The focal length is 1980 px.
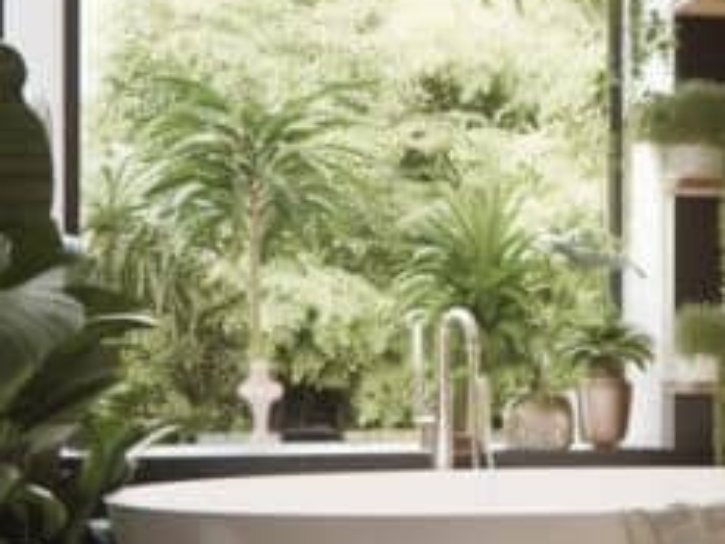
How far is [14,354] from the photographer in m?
2.30

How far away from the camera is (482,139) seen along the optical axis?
7881 mm

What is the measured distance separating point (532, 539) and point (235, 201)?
7.18 feet

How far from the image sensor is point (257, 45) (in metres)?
8.07

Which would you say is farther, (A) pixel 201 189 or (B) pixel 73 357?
(A) pixel 201 189

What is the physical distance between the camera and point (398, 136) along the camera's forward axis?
7832mm

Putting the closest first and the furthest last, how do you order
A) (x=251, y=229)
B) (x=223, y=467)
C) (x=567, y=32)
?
(x=223, y=467)
(x=251, y=229)
(x=567, y=32)

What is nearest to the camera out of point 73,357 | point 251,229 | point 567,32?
point 73,357

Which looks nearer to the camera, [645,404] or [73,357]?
[73,357]

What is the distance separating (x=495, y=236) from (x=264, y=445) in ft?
2.78

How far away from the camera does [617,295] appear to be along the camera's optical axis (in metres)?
5.56

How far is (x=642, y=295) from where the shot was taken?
5.41 metres

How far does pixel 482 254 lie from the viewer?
5356mm

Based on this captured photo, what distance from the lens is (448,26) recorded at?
8137 mm

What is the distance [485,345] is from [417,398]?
1.36 feet

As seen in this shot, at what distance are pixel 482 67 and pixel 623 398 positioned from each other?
3133 mm

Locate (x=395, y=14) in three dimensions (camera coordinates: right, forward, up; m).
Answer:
(0.14, 8.20, 1.06)

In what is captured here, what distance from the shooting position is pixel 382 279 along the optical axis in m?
7.35

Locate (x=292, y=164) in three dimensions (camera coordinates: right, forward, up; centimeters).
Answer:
(-21, 602, 32)

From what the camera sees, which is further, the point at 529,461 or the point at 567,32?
the point at 567,32

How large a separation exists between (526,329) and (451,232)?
1.12 feet

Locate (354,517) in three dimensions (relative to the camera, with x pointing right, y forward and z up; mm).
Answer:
(-15, 3915, -482)

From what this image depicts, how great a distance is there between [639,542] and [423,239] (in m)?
1.67
